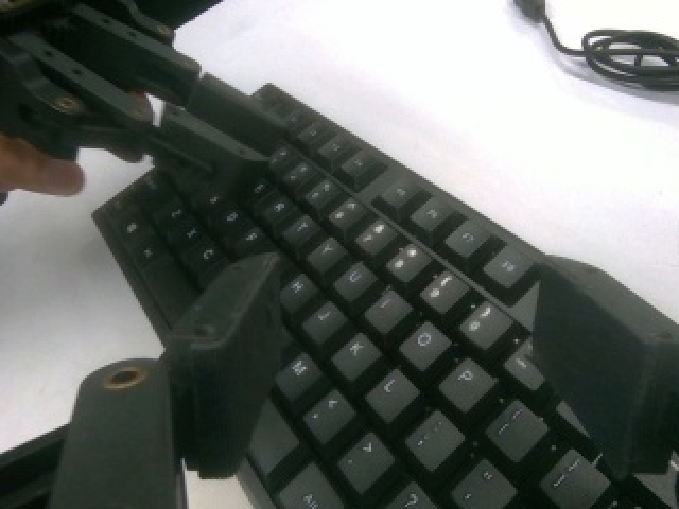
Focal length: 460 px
Question: Estimate the real-world distance between the spot at pixel 595,382 and the letter keys at 357,281. Answer in a sentence.
Answer: Measured point to point, the spot at pixel 595,382 and the letter keys at 357,281 are 10.5 centimetres apart.

Question: Who's closer to the camera, the spot at pixel 595,382 or the letter keys at 357,281? Answer in a sentence.
Answer: When the spot at pixel 595,382 and the letter keys at 357,281 are compared by distance to the camera, the closer is the spot at pixel 595,382.

Question: Depth-wise, the spot at pixel 499,172 or the spot at pixel 552,24: which comes first? Answer in a sentence.
Answer: Out of the spot at pixel 499,172 and the spot at pixel 552,24, closest to the camera is the spot at pixel 499,172.

Question: The spot at pixel 660,134 — depth? Answer in a sentence.
Answer: The spot at pixel 660,134 appears at a camera distance of 20.0 centimetres.

Question: Please tell me the depth of the spot at pixel 380,297 as seen from the camera. Answer in a sentence.
Answer: Relative to the camera, the spot at pixel 380,297 sits at a depth of 17.1 centimetres.

Question: How far is it from the spot at pixel 660,134 over to the spot at pixel 552,24? Answer in a sentence.
Answer: Between the spot at pixel 660,134 and the spot at pixel 552,24, the distance is 11.1 centimetres.

Question: What is the distance between the camera and the spot at pixel 629,384? Answer in a sentence.
Answer: By my estimate, the spot at pixel 629,384 is 6.9 centimetres from the camera.

Question: What's the range from the camera to the spot at pixel 559,64? Answer in a sentence.
Answer: The spot at pixel 559,64 appears at a camera distance of 24.7 centimetres.

